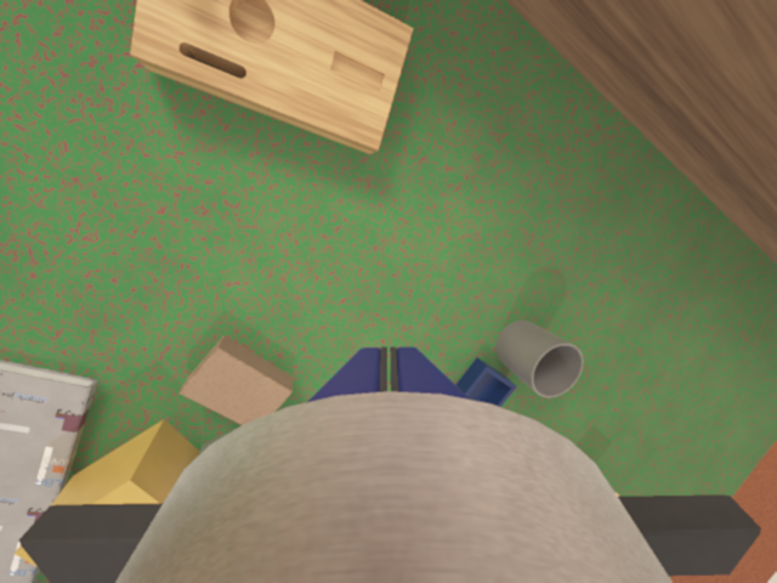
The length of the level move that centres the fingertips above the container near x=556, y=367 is 24.6 centimeters.
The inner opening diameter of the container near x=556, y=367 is 5.6 centimeters.
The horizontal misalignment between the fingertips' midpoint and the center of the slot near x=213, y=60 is 14.2 centimeters.
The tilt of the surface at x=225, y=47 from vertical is 90°.
